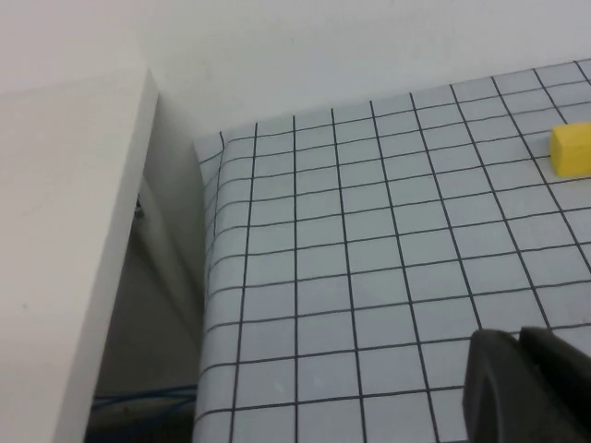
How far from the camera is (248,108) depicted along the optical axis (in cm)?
72.5

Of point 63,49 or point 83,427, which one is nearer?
point 83,427

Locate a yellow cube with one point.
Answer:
(572,150)

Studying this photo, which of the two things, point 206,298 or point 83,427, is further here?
point 206,298

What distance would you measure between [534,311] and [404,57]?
36.7 centimetres

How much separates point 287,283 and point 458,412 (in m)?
0.188

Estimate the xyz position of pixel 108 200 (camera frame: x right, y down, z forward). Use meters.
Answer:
(-0.167, -0.023, 0.499)

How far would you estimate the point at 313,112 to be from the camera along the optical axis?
729 millimetres

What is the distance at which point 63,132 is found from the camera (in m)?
0.606

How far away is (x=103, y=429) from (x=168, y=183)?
0.670 metres

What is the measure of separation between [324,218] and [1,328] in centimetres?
30.5

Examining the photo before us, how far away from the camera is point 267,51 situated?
0.675 m

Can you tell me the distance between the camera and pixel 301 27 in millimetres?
657

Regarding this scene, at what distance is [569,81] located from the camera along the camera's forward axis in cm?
67.6

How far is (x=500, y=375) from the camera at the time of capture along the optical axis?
3.63 inches

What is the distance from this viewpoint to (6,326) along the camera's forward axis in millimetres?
412

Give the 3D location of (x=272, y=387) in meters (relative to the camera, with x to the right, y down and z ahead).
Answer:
(-0.019, 0.126, 0.443)

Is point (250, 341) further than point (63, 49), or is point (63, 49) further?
point (63, 49)
